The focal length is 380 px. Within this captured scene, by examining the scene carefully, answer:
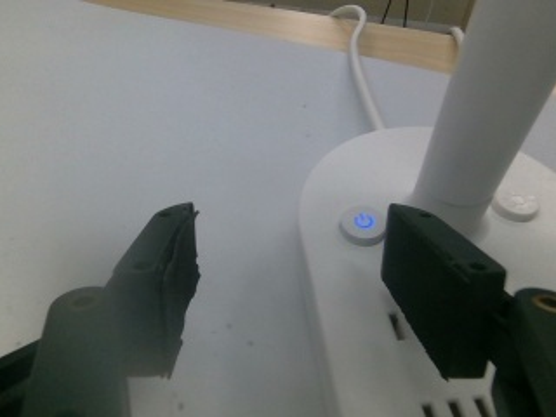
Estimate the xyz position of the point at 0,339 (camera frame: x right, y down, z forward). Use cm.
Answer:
(-10.6, 5.0, 13.8)

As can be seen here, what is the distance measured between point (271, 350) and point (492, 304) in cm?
8.3

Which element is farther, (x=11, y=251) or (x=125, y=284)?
(x=11, y=251)

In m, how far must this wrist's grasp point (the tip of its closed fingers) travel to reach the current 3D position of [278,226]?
0.057

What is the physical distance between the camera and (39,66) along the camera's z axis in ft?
0.926

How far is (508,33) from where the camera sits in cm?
8.0

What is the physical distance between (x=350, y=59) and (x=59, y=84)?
0.207 m

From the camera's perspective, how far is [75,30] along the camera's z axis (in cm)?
32.4

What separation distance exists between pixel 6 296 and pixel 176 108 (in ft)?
0.461

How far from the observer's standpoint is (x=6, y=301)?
148mm

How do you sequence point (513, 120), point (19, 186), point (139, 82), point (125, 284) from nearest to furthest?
point (125, 284) < point (513, 120) < point (19, 186) < point (139, 82)

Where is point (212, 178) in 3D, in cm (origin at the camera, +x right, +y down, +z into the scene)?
(-3.4, -1.6, 19.2)

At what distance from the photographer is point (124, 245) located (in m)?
0.166

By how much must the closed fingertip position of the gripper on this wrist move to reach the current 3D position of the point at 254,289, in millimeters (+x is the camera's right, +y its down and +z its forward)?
(-12, 26, 37)

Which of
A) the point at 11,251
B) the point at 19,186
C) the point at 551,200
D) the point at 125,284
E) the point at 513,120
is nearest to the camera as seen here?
the point at 125,284

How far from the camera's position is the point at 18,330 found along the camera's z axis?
5.51 inches

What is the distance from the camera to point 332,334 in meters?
0.106

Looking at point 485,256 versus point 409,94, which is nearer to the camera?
point 485,256

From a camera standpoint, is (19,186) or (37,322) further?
(19,186)

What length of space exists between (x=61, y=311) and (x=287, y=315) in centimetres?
9.2

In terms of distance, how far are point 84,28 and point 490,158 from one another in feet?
1.154

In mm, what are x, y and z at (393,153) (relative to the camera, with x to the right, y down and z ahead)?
(46, -22, 154)

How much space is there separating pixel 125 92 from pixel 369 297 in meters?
0.217

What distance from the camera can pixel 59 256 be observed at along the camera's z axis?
0.163m

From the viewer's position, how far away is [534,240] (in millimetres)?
124

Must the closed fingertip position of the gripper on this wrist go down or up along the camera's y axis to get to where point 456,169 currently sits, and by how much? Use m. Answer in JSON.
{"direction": "up", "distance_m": 0.017}

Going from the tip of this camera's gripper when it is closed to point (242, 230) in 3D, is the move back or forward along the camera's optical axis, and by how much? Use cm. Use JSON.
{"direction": "forward", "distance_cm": 5.7}
